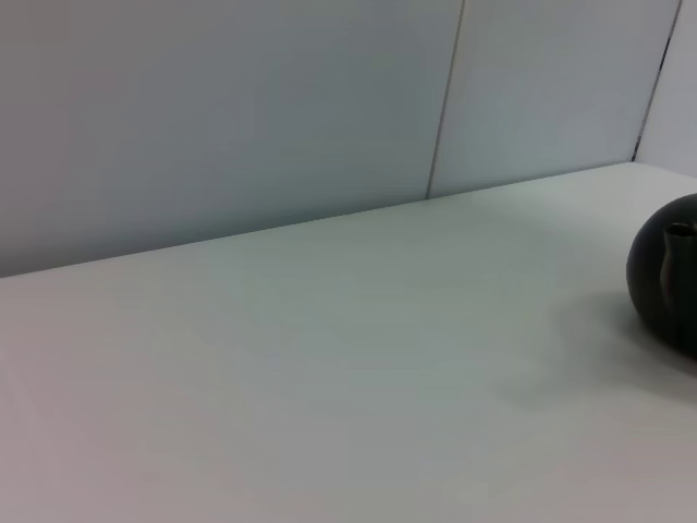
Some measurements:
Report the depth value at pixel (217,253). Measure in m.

0.461m.

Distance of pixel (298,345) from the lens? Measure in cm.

35.9cm.

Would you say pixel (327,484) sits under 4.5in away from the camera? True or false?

False.

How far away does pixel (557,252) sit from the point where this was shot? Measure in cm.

53.9cm.

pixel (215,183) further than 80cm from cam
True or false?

False.

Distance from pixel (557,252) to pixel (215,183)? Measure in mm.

276mm.

